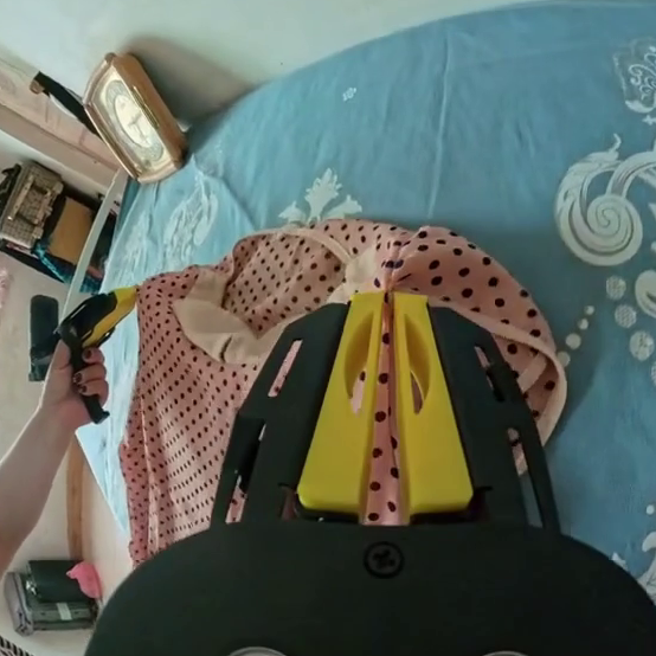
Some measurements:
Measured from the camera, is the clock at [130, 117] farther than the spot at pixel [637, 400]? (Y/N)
Y
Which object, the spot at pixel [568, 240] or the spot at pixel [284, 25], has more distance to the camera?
Of the spot at pixel [568, 240] and the spot at pixel [284, 25], the one with the larger depth is the spot at pixel [284, 25].
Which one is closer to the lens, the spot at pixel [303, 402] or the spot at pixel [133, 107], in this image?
Of the two, the spot at pixel [303, 402] and the spot at pixel [133, 107], the one nearest the camera is the spot at pixel [303, 402].
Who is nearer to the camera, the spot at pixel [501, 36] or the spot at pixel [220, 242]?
Of the spot at pixel [501, 36] and the spot at pixel [220, 242], the lower depth value goes to the spot at pixel [501, 36].
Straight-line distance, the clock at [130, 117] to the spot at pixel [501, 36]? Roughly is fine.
The Euclidean distance from the clock at [130, 117] to the spot at pixel [501, 36] measures 84 cm.
